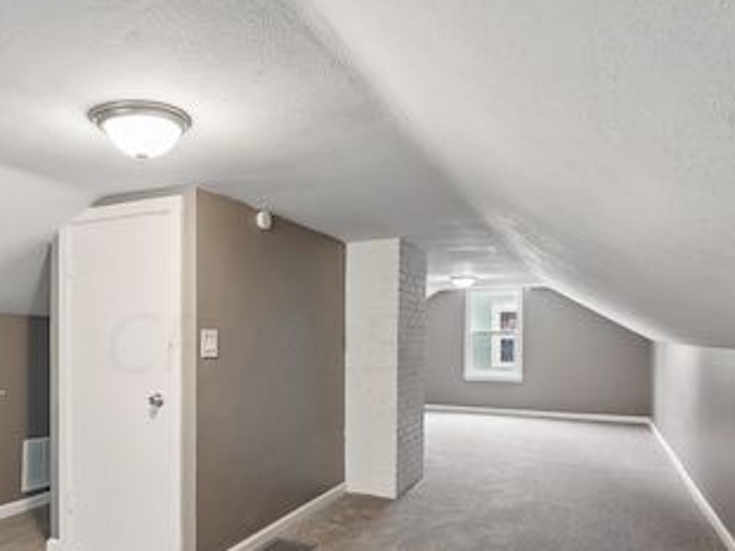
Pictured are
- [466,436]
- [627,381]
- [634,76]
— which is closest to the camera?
[634,76]

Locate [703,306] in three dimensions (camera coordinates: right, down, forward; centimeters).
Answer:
(139, 16, 294)

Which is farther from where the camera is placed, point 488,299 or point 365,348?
point 488,299

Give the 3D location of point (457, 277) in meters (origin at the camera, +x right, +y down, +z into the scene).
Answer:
(0.96, 0.07, 7.50)

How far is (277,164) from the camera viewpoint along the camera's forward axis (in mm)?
2718

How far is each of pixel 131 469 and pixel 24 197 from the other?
150cm

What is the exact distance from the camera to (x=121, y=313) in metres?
3.09

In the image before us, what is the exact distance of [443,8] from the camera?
1.19m

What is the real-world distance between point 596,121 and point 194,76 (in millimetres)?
1081

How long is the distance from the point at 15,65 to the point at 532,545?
11.9 ft

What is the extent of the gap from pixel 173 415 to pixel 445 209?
1.94 m

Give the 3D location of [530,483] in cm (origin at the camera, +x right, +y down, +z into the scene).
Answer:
(132, 178, 534)

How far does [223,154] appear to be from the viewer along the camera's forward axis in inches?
100

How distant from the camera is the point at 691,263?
2.17 m

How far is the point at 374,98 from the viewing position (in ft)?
6.74

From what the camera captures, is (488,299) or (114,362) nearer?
(114,362)

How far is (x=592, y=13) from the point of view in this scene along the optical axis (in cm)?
97

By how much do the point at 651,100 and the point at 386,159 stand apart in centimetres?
164

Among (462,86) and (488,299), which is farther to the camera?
(488,299)

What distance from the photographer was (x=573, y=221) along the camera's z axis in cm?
258

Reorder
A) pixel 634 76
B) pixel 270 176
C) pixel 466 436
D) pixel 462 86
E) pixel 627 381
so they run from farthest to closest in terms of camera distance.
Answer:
pixel 627 381 > pixel 466 436 > pixel 270 176 > pixel 462 86 > pixel 634 76

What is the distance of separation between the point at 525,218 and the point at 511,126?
1484 millimetres

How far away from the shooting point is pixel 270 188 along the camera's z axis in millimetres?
3134
